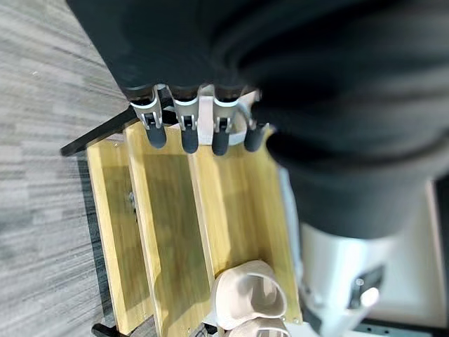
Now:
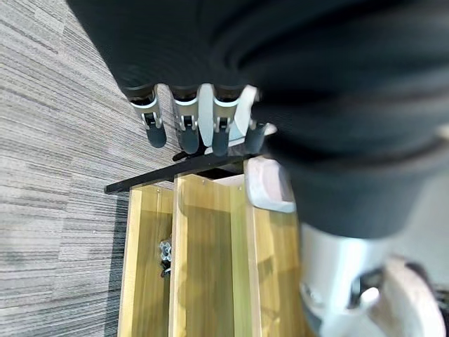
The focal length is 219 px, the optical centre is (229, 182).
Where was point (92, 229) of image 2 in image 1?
[59, 193]
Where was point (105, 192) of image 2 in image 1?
[62, 154]
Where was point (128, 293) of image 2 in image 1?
[109, 242]
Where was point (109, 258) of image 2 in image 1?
[84, 215]
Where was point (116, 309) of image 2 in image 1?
[102, 255]
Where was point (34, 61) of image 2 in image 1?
out of view
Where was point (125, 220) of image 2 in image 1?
[89, 178]
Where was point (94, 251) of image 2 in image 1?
[67, 212]
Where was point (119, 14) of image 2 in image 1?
on the gripper
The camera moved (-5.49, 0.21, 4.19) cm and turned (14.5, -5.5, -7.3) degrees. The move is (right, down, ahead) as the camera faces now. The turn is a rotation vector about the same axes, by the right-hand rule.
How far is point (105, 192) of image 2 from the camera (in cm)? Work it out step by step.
Same point in image 1: (62, 154)
Lens distortion: small
With the camera's turn undone = (62, 154) rotated by (-14.5, 5.5, 7.3) degrees = (96, 191)
Shift in x = 96 − 105 = -9 px, too small to triangulate
Depth by eye ≈ 64.6 cm
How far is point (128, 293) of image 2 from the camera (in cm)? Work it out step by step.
Same point in image 1: (109, 242)
Lens distortion: small
With the camera's turn undone = (109, 242) rotated by (-14.5, 5.5, 7.3) degrees = (115, 286)
Shift in x = 115 − 128 = -13 px
Pixels from centre = 115 − 229 = -114 px
Depth = (focal length × move right − pixels from centre × move ahead) ÷ shift = (219 × (-5.49) − (-114) × 4.19) ÷ (-13) = (-1202.31 − (-477.66)) ÷ (-13) = -724.65 ÷ (-13) = 55.7 cm
